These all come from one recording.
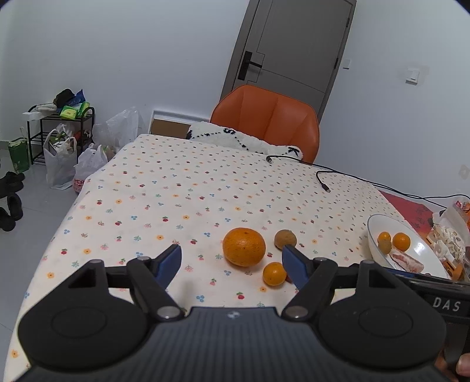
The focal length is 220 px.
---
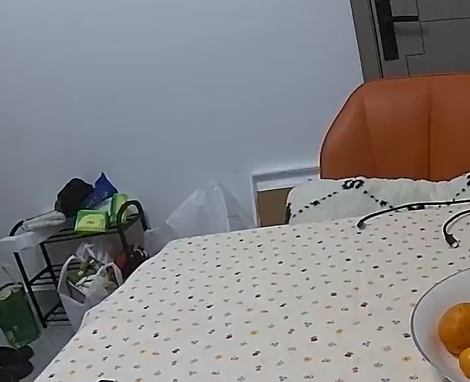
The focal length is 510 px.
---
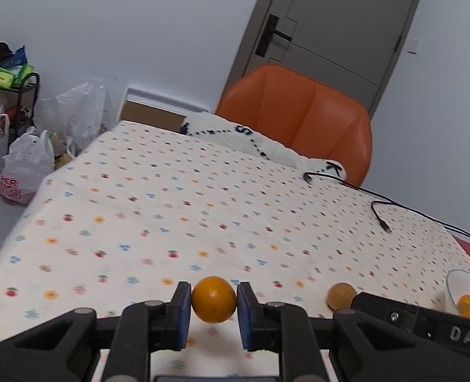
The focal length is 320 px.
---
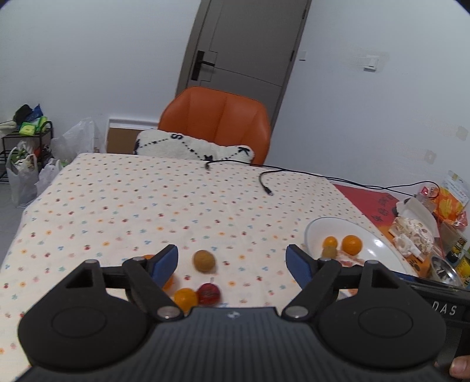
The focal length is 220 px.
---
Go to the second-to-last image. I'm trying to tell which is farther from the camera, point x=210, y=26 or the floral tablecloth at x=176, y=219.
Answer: point x=210, y=26
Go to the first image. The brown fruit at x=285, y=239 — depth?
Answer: 25.2 cm
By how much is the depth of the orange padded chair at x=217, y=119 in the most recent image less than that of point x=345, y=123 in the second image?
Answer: 24.9 cm
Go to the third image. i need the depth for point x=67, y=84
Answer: 152.6 cm
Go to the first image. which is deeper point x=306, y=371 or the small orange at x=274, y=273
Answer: the small orange at x=274, y=273
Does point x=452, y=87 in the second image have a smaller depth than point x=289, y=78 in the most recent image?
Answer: yes
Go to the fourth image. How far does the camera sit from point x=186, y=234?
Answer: 29.8 cm
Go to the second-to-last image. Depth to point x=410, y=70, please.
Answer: 152.6 cm
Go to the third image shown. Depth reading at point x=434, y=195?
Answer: 121.9 cm
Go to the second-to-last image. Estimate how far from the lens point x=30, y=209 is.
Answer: 22.7 cm
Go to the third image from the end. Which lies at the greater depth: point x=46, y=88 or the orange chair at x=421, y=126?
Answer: point x=46, y=88
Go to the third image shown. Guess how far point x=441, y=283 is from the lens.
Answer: 38.0 cm
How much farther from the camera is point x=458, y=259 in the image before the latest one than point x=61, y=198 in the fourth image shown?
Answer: 22.7 cm
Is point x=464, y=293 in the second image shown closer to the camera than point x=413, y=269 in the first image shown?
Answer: no
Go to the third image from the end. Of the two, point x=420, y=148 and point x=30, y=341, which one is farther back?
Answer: point x=30, y=341
